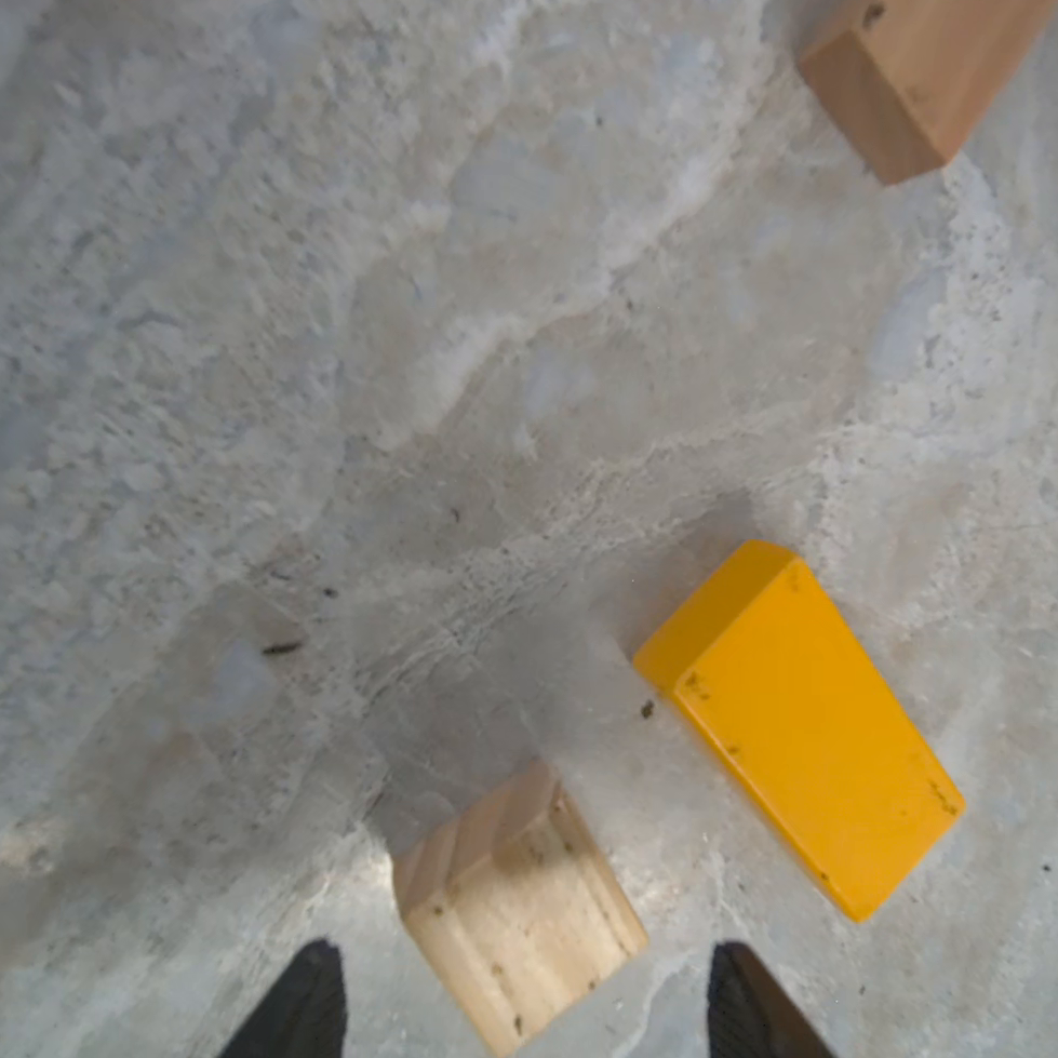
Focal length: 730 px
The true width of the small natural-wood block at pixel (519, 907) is 1.1 inches.
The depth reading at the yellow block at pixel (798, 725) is 4.5 inches.
